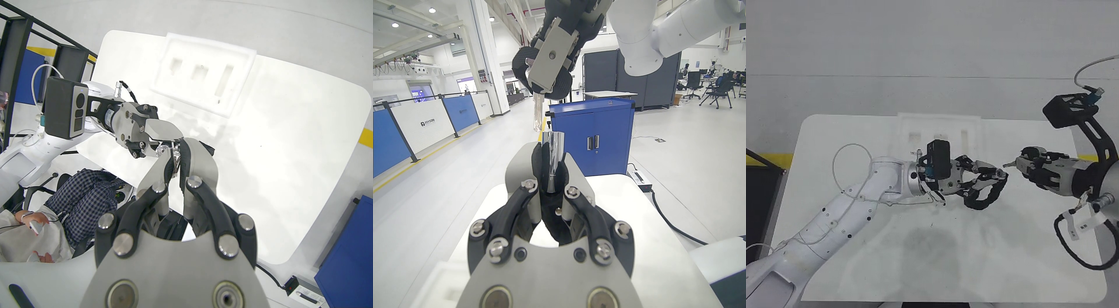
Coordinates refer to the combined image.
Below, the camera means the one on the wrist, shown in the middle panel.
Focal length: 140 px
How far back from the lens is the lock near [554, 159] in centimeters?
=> 11.3 centimetres
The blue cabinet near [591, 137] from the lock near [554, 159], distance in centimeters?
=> 103.0 centimetres
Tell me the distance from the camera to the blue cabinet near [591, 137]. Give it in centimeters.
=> 108.2 centimetres
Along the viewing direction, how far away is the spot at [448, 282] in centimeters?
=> 27.7 centimetres
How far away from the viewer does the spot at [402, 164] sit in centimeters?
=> 247.3 centimetres
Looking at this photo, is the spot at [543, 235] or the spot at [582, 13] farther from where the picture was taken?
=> the spot at [543, 235]
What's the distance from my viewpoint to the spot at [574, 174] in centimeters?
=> 10.1 centimetres
